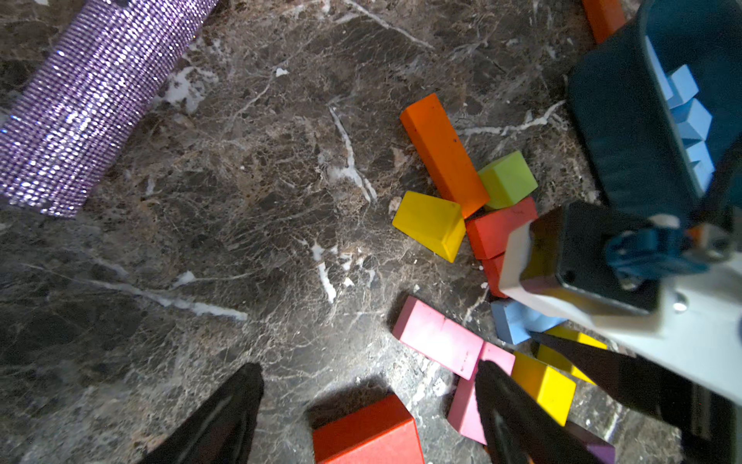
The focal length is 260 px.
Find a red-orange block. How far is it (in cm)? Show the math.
Pixel: (365, 434)
Edge pixels: (316, 429), (416, 429)
Size in the image = 416 - 316 = 100 px
Actual size ≈ 6.1 cm
Depth = focal length × actual size / size in the image = 260 × 6.1 / 100 = 15.9 cm
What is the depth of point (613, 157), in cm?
22.4
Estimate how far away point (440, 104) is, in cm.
19.7
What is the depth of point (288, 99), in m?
0.182
